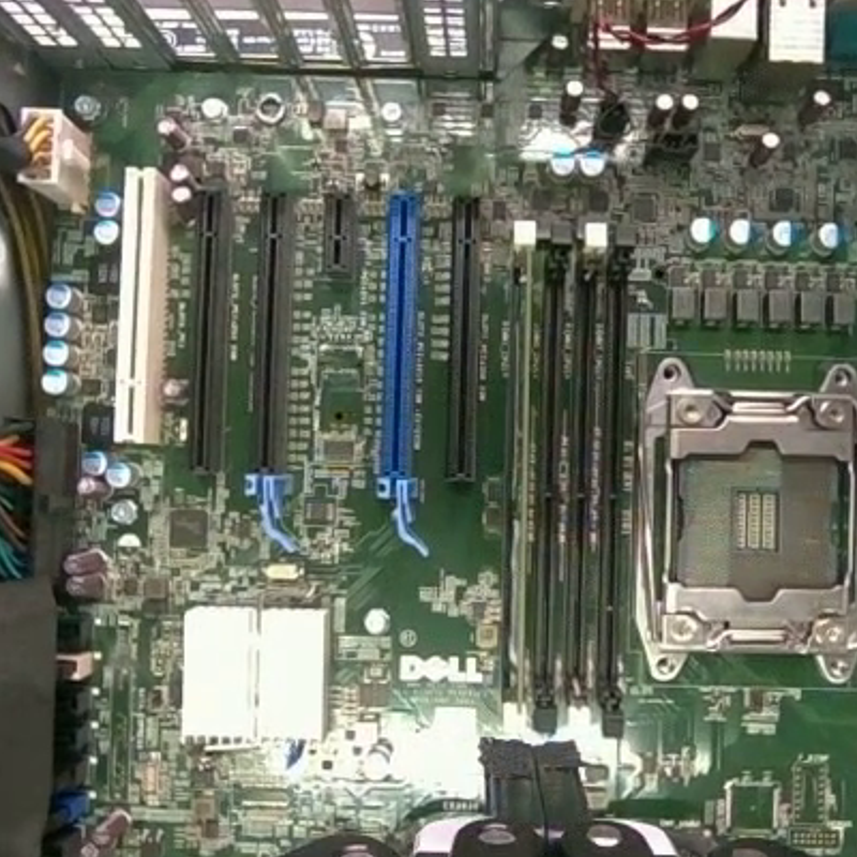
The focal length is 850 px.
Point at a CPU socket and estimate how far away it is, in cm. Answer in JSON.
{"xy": [761, 560], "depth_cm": 27.1}
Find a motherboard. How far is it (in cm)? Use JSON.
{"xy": [523, 406], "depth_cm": 27.3}
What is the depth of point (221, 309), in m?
0.272
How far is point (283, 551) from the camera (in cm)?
27.2
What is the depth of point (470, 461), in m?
0.271
